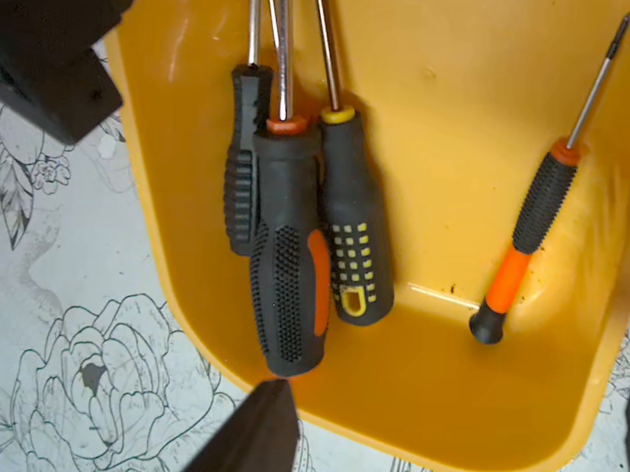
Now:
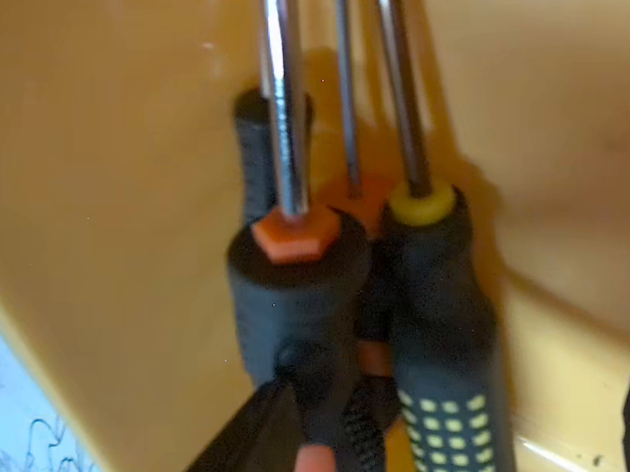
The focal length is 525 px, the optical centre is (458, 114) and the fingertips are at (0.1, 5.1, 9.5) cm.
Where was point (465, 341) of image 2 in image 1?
[360, 188]
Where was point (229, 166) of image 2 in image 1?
[227, 106]
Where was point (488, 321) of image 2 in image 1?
[374, 181]
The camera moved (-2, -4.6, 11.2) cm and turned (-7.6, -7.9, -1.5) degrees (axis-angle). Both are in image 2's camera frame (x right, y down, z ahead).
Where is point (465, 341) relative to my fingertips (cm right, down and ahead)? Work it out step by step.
In image 1: (360, 188)
Lens distortion: small
Corrected for the turn = (360, 188) rotated by (7.6, 7.9, 1.5) degrees = (433, 116)
Disparity in y = 116 - 341 = -225 px
Pixels from centre = 116 - 114 = 2 px
Depth = (focal length · move down - pixels from centre · move ahead) / disparity = (525 · (-4.6) - 2 · 11.2) / (-225) = (-2415 - 22.4) / (-225) = -2437.4 / (-225) = 10.8 cm
Right of the camera ≈ 0.1 cm
Down from the camera ≈ 4.4 cm
Offset = (right, down, depth) - fingertips = (0.1, 4.4, 10.8) - (0.1, 5.1, 9.5) = (0.0, -0.7, 1.3) cm
If I closed now, would that point be between the fingertips? maybe
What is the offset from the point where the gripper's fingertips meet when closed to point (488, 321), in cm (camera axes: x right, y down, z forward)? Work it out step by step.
In image 1: (374, 181)
Lens distortion: small
Corrected for the turn = (374, 181) rotated by (7.6, 7.9, 1.5) degrees = (447, 109)
Disparity in y = 109 - 321 = -212 px
Pixels from centre = 109 - 114 = -5 px
Depth = (focal length · move down - pixels from centre · move ahead) / disparity = (525 · (-4.6) - (-5) · 11.2) / (-212) = (-2415 - (-56)) / (-212) = -2359 / (-212) = 11.1 cm
Right of the camera ≈ 0.6 cm
Down from the camera ≈ 4.1 cm
Offset = (right, down, depth) - fingertips = (0.6, 4.1, 11.1) - (0.1, 5.1, 9.5) = (0.5, -1.0, 1.6) cm
If I closed now, would that point be between the fingertips? no
